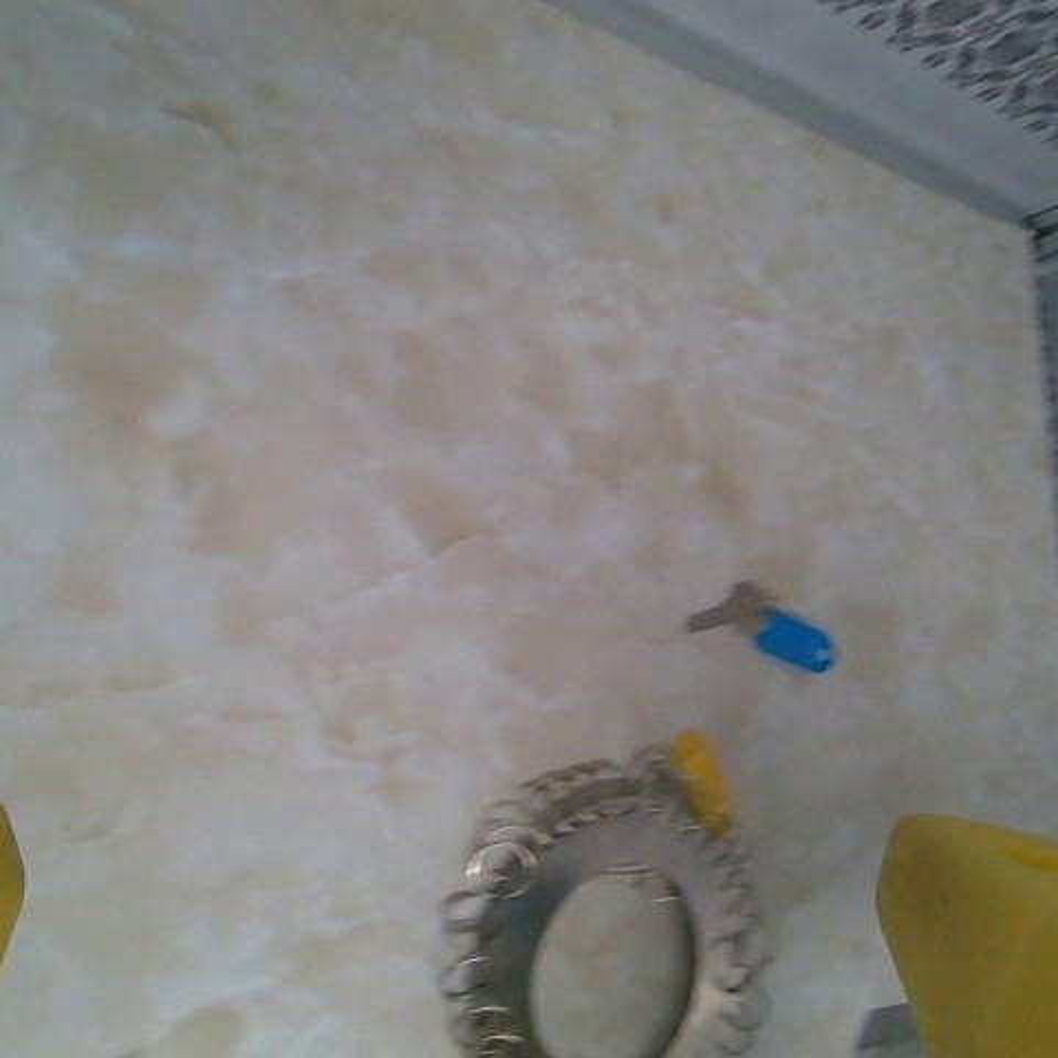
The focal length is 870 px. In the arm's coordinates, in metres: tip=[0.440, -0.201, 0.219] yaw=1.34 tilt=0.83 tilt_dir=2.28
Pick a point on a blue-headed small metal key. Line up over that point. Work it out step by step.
Blue-headed small metal key: at (750, 607)
Where the gripper would land: (83, 751)
Error right in the picture ≈ 0.297 m
Error up in the picture ≈ 0.061 m
Picture right, in the arm's axes = (cos(yaw), sin(yaw)) = (cos(1.34), sin(1.34)) = (0.229, 0.973)
Picture up, in the arm's axes = (-sin(yaw), cos(yaw)) = (-0.973, 0.229)
Move = error right · picture right + error up · picture up = 0.297 · (0.229, 0.973) + 0.061 · (-0.973, 0.229) = (0.009, 0.303) m
Goal = tip + move = (0.440, -0.201) + (0.009, 0.303) = (0.449, 0.102) m
Distance to move = √(0.009² + 0.303²) = 0.303 m
Lined up to begin with (within 0.02 m)? 0.303 ≥ 0.02, so no
